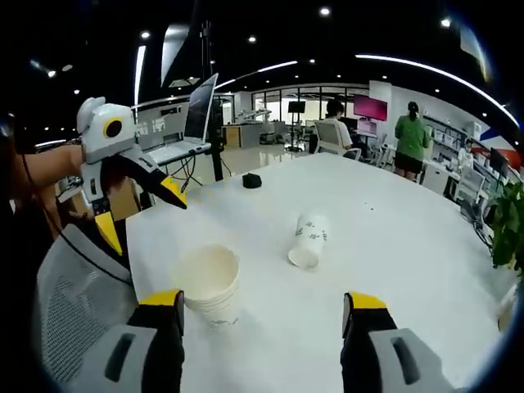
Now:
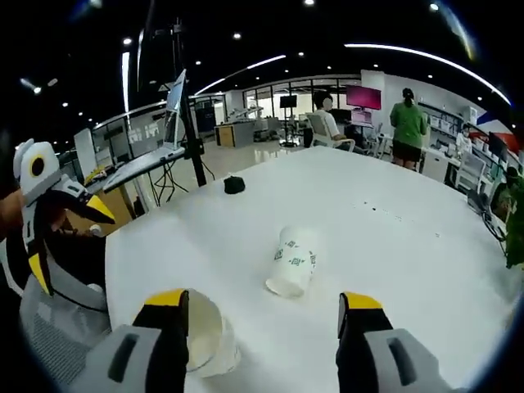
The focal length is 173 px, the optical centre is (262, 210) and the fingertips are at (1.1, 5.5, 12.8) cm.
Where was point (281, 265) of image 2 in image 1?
[301, 239]
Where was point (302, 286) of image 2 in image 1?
[318, 256]
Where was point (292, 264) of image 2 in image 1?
[310, 238]
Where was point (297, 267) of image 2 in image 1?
[314, 240]
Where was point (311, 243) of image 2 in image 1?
[324, 225]
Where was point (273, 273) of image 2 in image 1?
[295, 245]
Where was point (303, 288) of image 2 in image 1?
[318, 258]
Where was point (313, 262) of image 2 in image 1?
[324, 239]
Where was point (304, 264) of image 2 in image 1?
[319, 239]
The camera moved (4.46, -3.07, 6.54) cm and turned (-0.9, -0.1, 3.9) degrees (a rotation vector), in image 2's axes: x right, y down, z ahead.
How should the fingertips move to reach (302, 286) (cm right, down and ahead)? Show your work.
Same point in image 1: (318, 256)
Lens distortion: too large to triangulate
Depth by eye ≈ 19.5 cm
Right of the camera ≈ 4.9 cm
Down from the camera ≈ 9.3 cm
Offset = (right, down, depth) - fingertips = (4.9, 9.3, 19.5) - (1.1, 5.5, 12.8) = (3.8, 3.8, 6.7) cm
Would closing now pinch that exact spot? no
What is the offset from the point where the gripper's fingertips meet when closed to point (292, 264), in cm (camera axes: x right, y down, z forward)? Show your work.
Same point in image 1: (310, 238)
Lens distortion: small
With the camera's turn undone = (310, 238) rotated by (0.9, 0.1, -3.9) degrees = (312, 232)
Disparity in y = 232 - 264 = -32 px
Pixels from centre = 232 - 210 = 22 px
Depth = (focal length * move down - pixels from centre * move ahead) / disparity = (173 * (-3.07) - 22 * 6.54) / (-32) = (-531.11 - 143.88) / (-32) = -674.99 / (-32) = 21.1 cm
Right of the camera ≈ 3.8 cm
Down from the camera ≈ 6.8 cm
Offset = (right, down, depth) - fingertips = (3.8, 6.8, 21.1) - (1.1, 5.5, 12.8) = (2.7, 1.3, 8.3) cm
Would closing now pinch that exact spot? no
